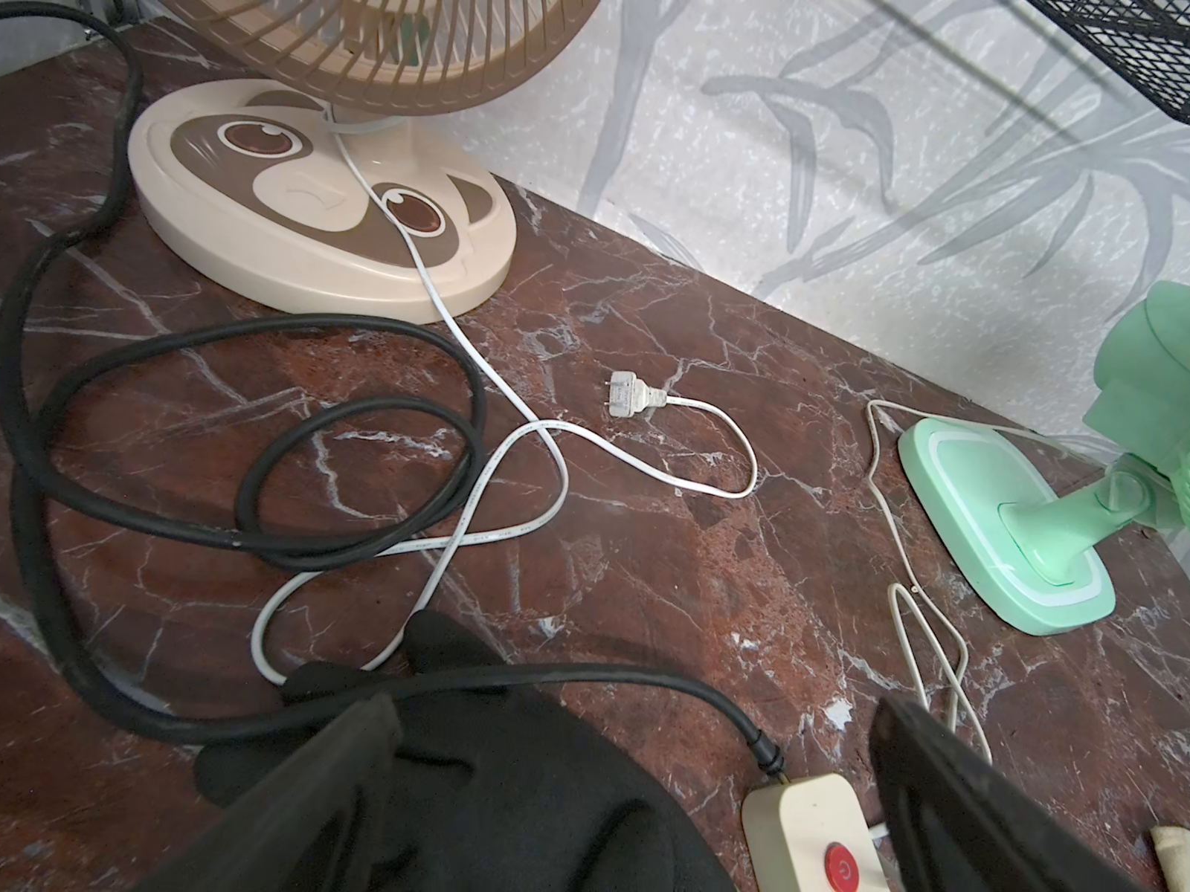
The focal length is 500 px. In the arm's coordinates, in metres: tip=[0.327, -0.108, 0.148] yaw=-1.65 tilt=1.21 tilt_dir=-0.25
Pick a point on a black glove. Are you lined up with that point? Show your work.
Black glove: at (518, 803)
Spot straight below the gripper: (492, 810)
Offset right in the image ≈ 0.009 m
Offset up in the image ≈ 0.003 m
Image right, in the arm's axes = (cos(yaw), sin(yaw)) = (cos(-1.65), sin(-1.65)) = (-0.079, -0.997)
Image up, in the arm's axes = (-sin(yaw), cos(yaw)) = (0.997, -0.079)
Move = offset right · image right + offset up · image up = 0.009 · (-0.079, -0.997) + 0.003 · (0.997, -0.079) = (0.002, -0.009) m
Target = tip + move = (0.327, -0.108) + (0.002, -0.009) = (0.329, -0.117) m
Distance to move = √(0.002² + (-0.009)²) = 0.009 m
Lined up (within 0.02 m)? 0.009 < 0.02, so yes
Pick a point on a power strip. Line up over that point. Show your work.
Power strip: at (806, 831)
Spot straight below the gripper: (492, 810)
Offset right in the image ≈ 0.129 m
Offset up in the image ≈ -0.003 m
Image right, in the arm's axes = (cos(yaw), sin(yaw)) = (cos(-1.65), sin(-1.65)) = (-0.079, -0.997)
Image up, in the arm's axes = (-sin(yaw), cos(yaw)) = (0.997, -0.079)
Move = offset right · image right + offset up · image up = 0.129 · (-0.079, -0.997) + (-0.003) · (0.997, -0.079) = (-0.013, -0.128) m
Target = tip + move = (0.327, -0.108) + (-0.013, -0.128) = (0.314, -0.236) m
Distance to move = √((-0.013)² + (-0.128)²) = 0.129 m
Lined up already (within 0.02 m)? 0.129 ≥ 0.02, so no
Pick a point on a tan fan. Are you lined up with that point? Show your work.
Tan fan: at (280, 181)
Spot straight below the gripper: (492, 810)
Offset right in the image ≈ -0.176 m
Offset up in the image ≈ 0.277 m
Image right, in the arm's axes = (cos(yaw), sin(yaw)) = (cos(-1.65), sin(-1.65)) = (-0.079, -0.997)
Image up, in the arm's axes = (-sin(yaw), cos(yaw)) = (0.997, -0.079)
Move = offset right · image right + offset up · image up = -0.176 · (-0.079, -0.997) + 0.277 · (0.997, -0.079) = (0.290, 0.154) m
Target = tip + move = (0.327, -0.108) + (0.290, 0.154) = (0.617, 0.046) m
Distance to move = √(0.290² + 0.154²) = 0.328 m
Lined up (within 0.02 m)? 0.328 ≥ 0.02, so no
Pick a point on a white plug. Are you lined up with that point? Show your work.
White plug: at (632, 395)
Spot straight below the gripper: (492, 810)
Offset right in the image ≈ 0.052 m
Offset up in the image ≈ 0.213 m
Image right, in the arm's axes = (cos(yaw), sin(yaw)) = (cos(-1.65), sin(-1.65)) = (-0.079, -0.997)
Image up, in the arm's axes = (-sin(yaw), cos(yaw)) = (0.997, -0.079)
Move = offset right · image right + offset up · image up = 0.052 · (-0.079, -0.997) + 0.213 · (0.997, -0.079) = (0.208, -0.069) m
Target = tip + move = (0.327, -0.108) + (0.208, -0.069) = (0.535, -0.177) m
Distance to move = √(0.208² + (-0.069)²) = 0.219 m
Lined up (within 0.02 m)? 0.219 ≥ 0.02, so no
